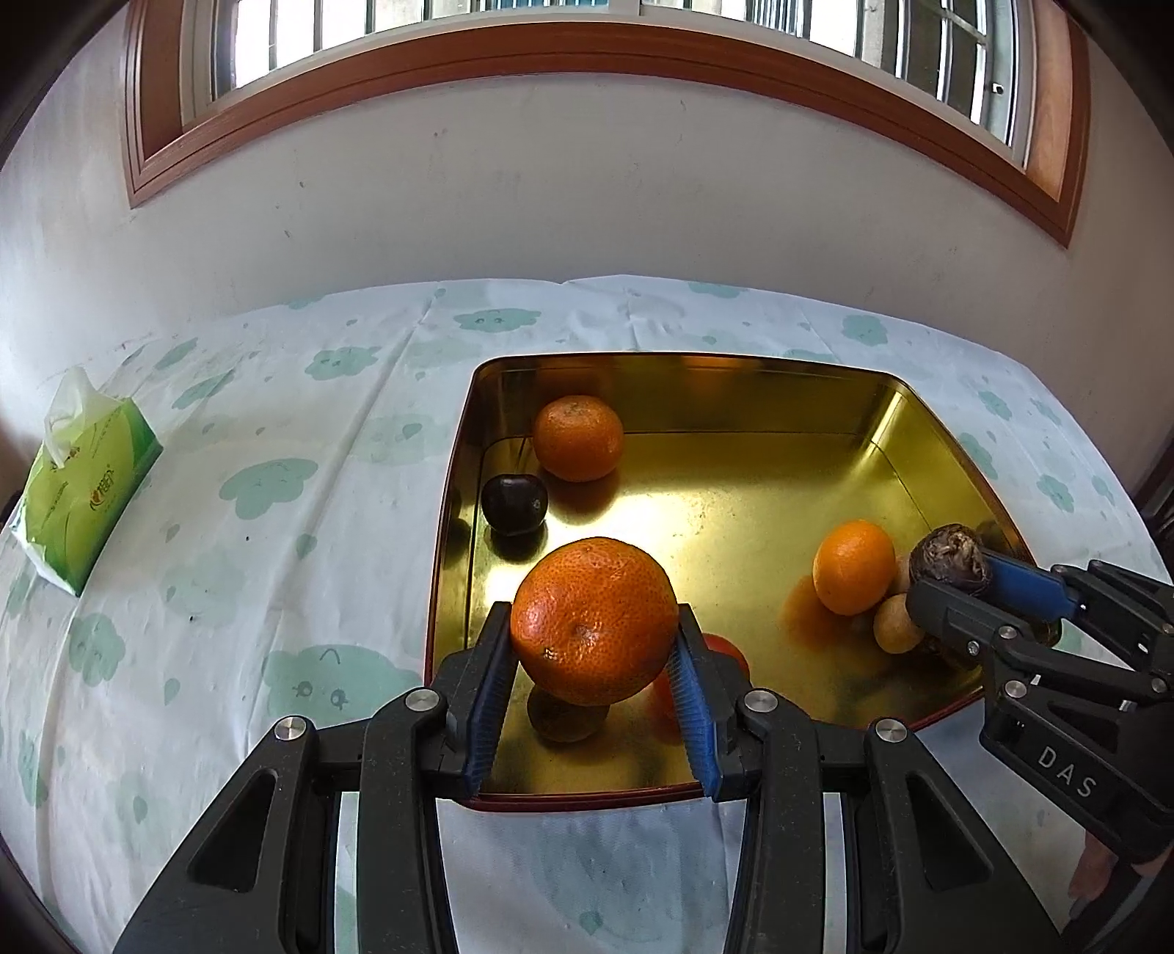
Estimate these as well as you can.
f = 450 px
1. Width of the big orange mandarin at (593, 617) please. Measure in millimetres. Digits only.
39
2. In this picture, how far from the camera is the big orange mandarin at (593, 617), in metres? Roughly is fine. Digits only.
0.10
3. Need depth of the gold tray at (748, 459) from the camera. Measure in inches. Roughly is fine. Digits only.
9
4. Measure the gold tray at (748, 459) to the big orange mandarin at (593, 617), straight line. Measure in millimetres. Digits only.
162
